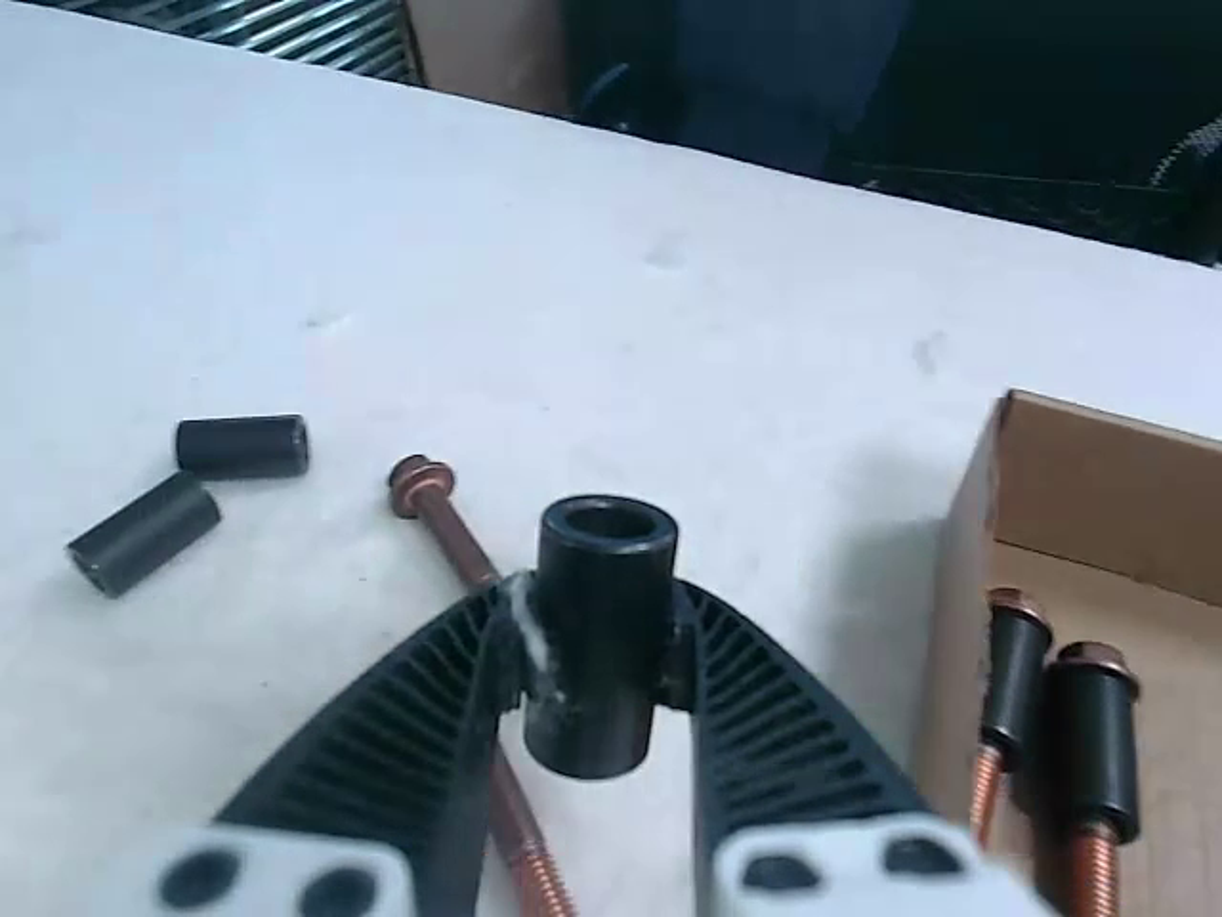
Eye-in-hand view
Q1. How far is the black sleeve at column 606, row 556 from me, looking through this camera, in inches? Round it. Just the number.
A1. 5

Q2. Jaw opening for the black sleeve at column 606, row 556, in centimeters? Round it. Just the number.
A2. 2

